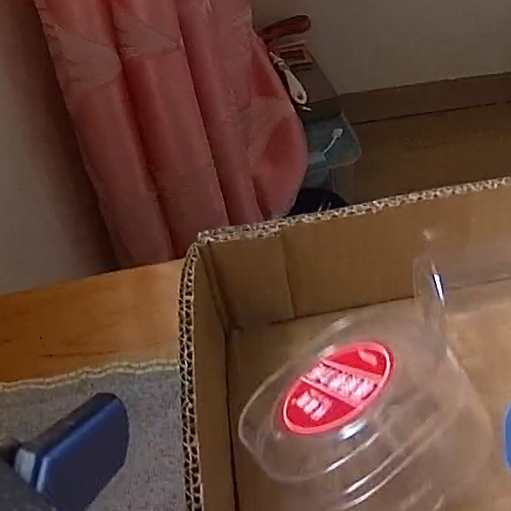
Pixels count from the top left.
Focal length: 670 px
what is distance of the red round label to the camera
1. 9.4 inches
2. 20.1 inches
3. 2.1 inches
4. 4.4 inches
1

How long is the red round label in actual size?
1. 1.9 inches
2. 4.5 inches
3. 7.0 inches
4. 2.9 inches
1

